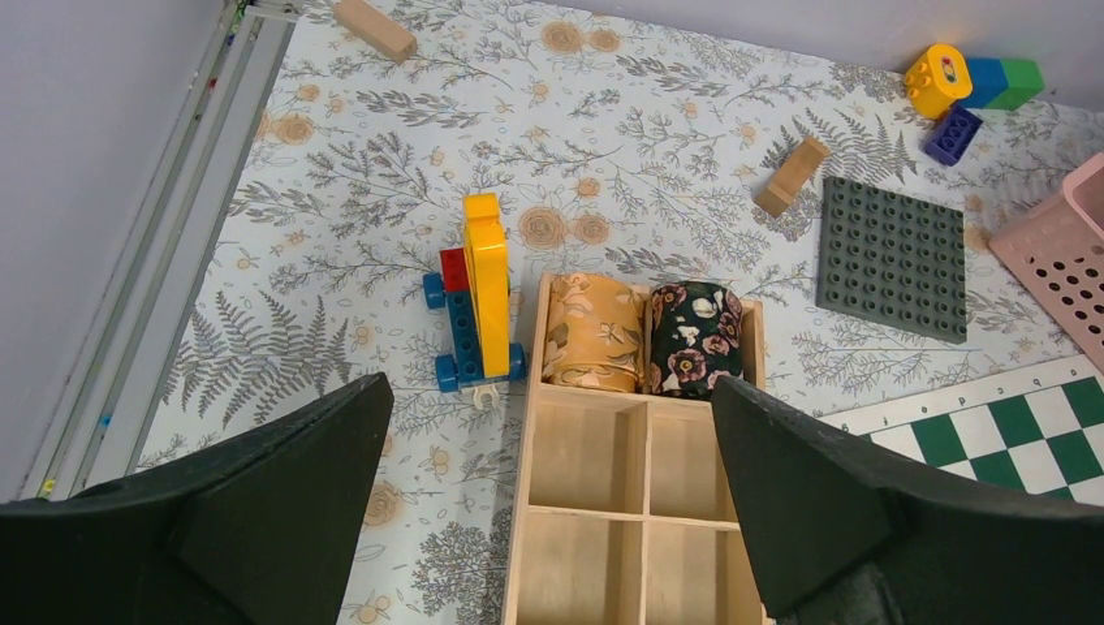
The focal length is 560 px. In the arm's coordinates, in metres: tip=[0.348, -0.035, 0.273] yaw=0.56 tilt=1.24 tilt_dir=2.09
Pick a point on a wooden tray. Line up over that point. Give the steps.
Wooden tray: at (626, 543)
Where the gripper would land: (504, 476)
Error right in the picture ≈ 0.082 m
Error up in the picture ≈ -0.043 m
Picture right, in the arm's axes = (cos(yaw), sin(yaw)) = (cos(0.56), sin(0.56)) = (0.847, 0.531)
Picture up, in the arm's axes = (-sin(yaw), cos(yaw)) = (-0.531, 0.847)
Move = error right × picture right + error up × picture up = 0.082 × (0.847, 0.531) + (-0.043) × (-0.531, 0.847) = (0.092, 0.007) m
Target = tip + move = (0.348, -0.035) + (0.092, 0.007) = (0.440, -0.028) m
Length of the move = √(0.092² + 0.007²) = 0.092 m
Lined up to begin with (within 0.02 m)? 0.092 ≥ 0.02, so no
